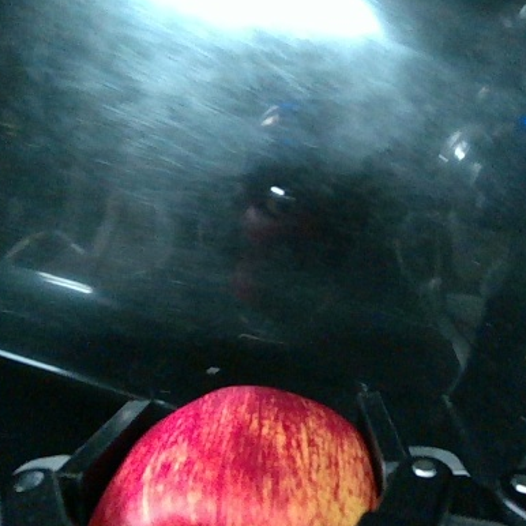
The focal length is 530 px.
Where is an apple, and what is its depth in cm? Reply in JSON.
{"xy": [250, 463], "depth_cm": 10.9}
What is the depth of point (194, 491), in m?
0.103
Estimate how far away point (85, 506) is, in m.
0.094
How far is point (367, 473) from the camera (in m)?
0.120
